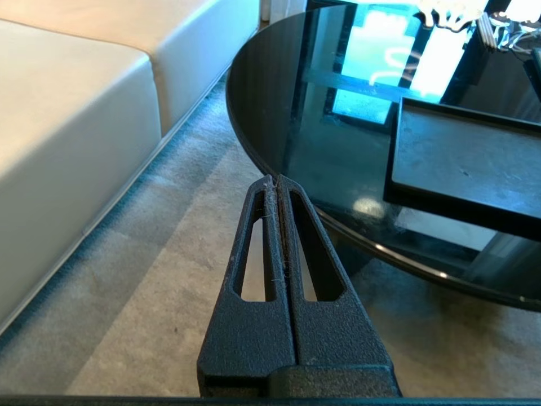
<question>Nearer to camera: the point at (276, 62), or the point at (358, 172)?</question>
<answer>the point at (358, 172)</answer>
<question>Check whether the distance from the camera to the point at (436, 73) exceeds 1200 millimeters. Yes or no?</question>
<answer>no</answer>
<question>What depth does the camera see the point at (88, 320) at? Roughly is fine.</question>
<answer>810 millimeters</answer>
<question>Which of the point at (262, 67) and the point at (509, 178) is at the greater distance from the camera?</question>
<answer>the point at (262, 67)</answer>
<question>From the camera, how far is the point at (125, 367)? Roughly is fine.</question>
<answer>749 millimeters</answer>
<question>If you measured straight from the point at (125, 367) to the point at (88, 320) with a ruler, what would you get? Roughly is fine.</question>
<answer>151 millimeters</answer>
